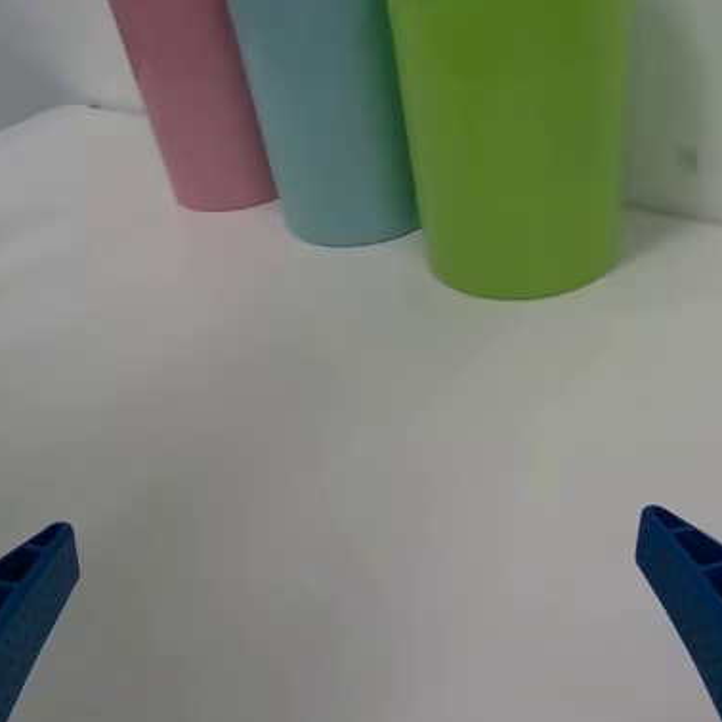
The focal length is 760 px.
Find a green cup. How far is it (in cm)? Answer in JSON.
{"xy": [512, 79], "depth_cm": 44.7}
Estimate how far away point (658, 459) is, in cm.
39.8
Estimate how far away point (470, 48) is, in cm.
44.2
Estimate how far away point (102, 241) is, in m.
0.73
